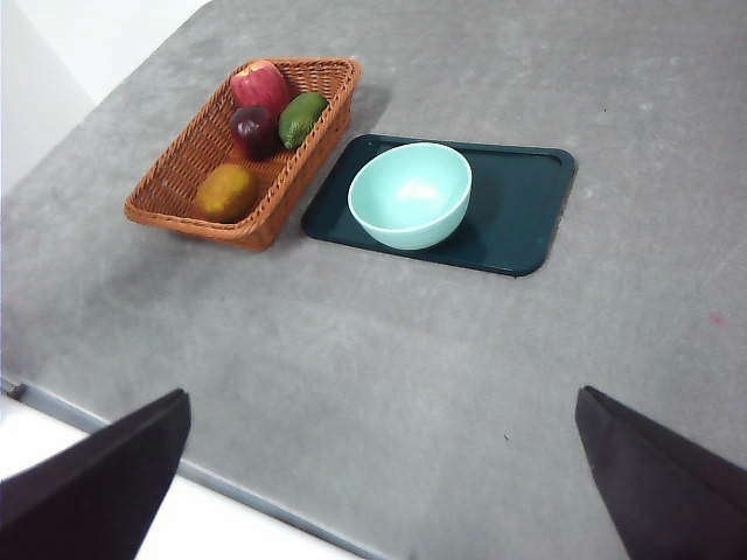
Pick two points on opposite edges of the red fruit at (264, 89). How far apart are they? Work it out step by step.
Actual size: about 6.2 cm
Opposite edges: (242, 105), (283, 77)
Size in pixels = sqrt((283 - 242)^2 + (105 - 77)^2) = 50 px
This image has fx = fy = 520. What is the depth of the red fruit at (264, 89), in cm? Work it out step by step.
Distance from the camera = focal length * actual size / size in pixels = 520 * 6.2 / 50 = 64.5 cm
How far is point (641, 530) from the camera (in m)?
0.098
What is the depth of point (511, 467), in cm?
38.4
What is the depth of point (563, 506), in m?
0.360
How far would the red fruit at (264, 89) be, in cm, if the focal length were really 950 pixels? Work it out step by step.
Distance from the camera = focal length * actual size / size in pixels = 950 * 6.2 / 50 = 117.8 cm
